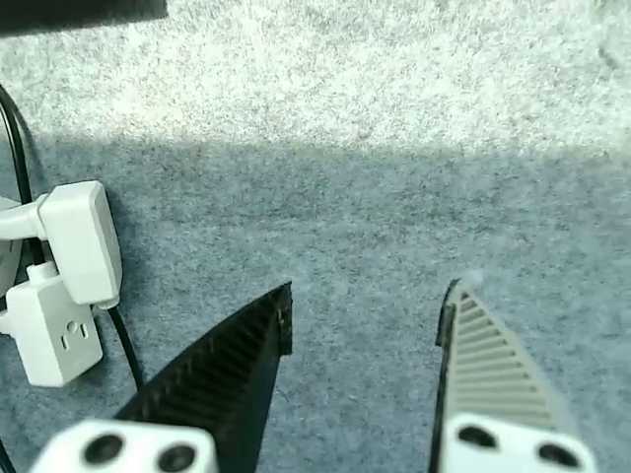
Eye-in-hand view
Looking at a transparency of this image from the side where it reads correctly, is the white socket cube at (x=55, y=335) to the right or left? Answer: left
Pushing a blind up over this picture from the bottom, which disappears first: the white block at (x=83, y=242) or the white socket cube at (x=55, y=335)? Answer: the white socket cube
With scissors working down from the picture's top, which of the white socket cube at (x=55, y=335) or the white block at (x=83, y=242) do they reach first? Answer: the white block
In a left-to-right scan of the image, is the white socket cube at (x=55, y=335) met before or after the midpoint? Answer: before
